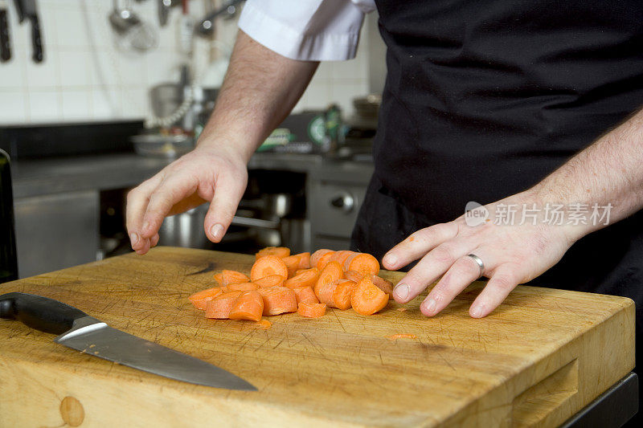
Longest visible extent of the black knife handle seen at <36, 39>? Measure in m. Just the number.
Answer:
0.10
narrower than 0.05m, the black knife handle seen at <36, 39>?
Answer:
Yep
